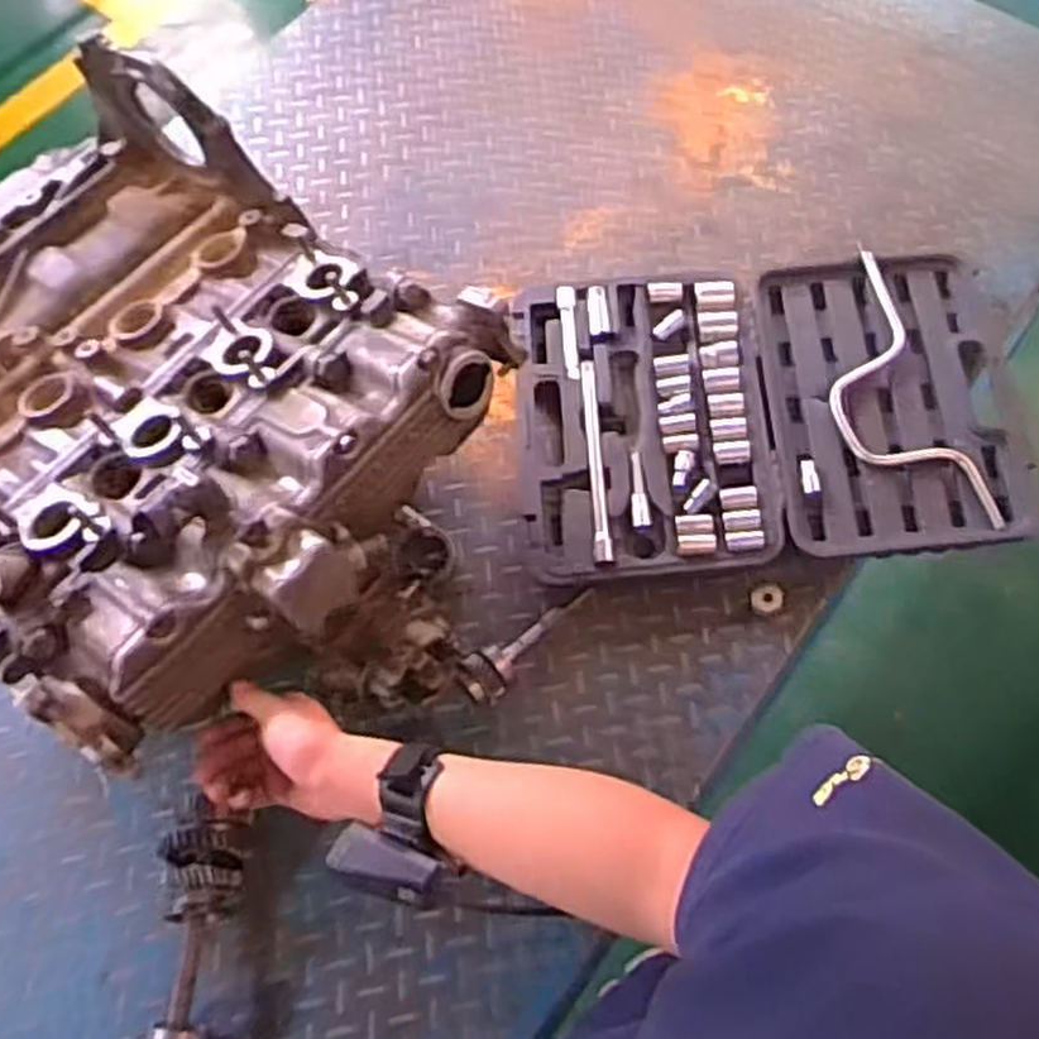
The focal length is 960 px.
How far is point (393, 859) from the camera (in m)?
0.600
